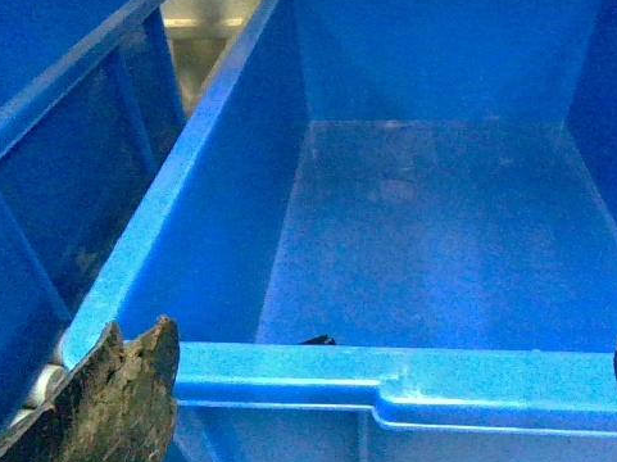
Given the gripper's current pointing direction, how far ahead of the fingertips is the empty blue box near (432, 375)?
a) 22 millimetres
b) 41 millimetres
b) 41 millimetres
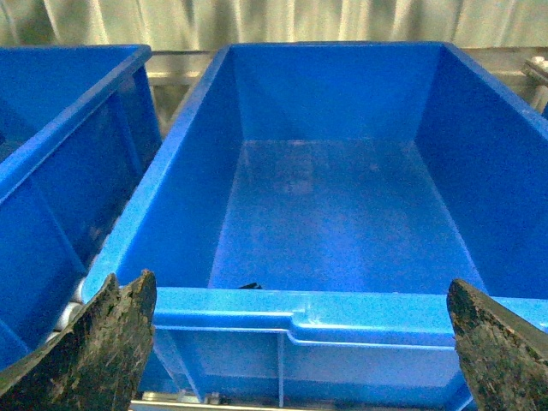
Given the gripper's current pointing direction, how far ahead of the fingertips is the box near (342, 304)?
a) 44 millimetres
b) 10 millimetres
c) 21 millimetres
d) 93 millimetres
a) 44 millimetres
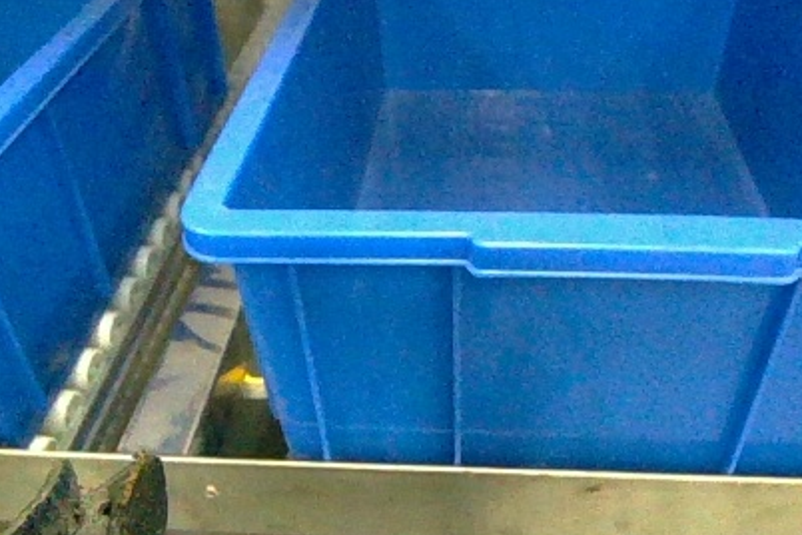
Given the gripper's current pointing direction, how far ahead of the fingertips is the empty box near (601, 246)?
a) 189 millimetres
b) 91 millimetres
a) 189 millimetres
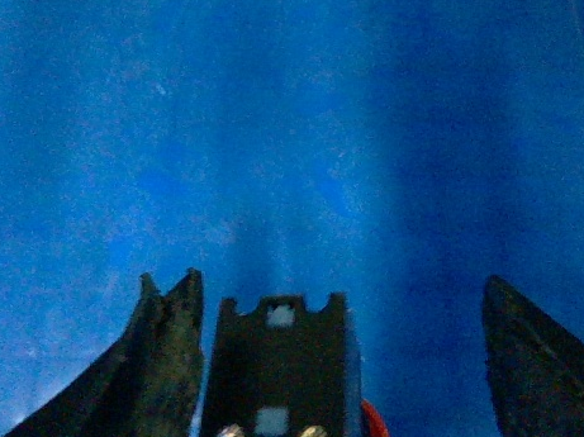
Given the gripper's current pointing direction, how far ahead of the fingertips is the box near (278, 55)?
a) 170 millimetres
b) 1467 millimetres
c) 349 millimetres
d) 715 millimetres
a) 170 millimetres
